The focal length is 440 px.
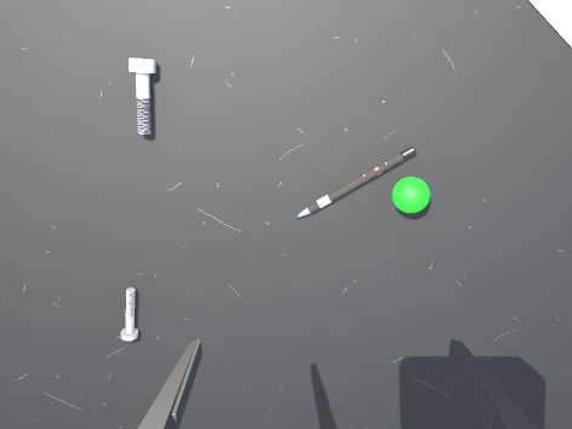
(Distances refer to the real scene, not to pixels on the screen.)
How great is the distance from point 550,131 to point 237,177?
0.251m

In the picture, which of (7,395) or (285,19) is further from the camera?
(7,395)

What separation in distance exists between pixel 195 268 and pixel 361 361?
180mm

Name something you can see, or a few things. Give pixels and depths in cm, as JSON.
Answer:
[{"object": "pen", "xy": [358, 180], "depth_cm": 35.3}, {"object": "bolt", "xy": [143, 90], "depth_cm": 32.9}, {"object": "ball", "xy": [411, 195], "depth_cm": 33.4}]

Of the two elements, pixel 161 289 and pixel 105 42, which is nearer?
pixel 105 42

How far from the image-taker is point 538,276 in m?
0.383

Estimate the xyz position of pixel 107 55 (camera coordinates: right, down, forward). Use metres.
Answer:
(-0.136, -0.121, 0.335)

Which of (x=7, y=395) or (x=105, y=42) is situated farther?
(x=7, y=395)

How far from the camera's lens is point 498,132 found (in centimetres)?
34.3

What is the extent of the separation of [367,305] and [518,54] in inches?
9.34

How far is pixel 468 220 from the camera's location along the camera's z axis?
0.368 m

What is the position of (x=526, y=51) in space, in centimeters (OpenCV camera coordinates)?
(17.8, -12.1, 32.3)

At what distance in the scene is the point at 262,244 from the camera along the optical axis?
0.383 metres

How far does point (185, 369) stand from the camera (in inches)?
5.82

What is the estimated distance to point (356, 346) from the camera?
0.414 metres

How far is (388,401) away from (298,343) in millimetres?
112

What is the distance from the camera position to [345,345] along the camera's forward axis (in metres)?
0.414

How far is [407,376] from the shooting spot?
424 millimetres
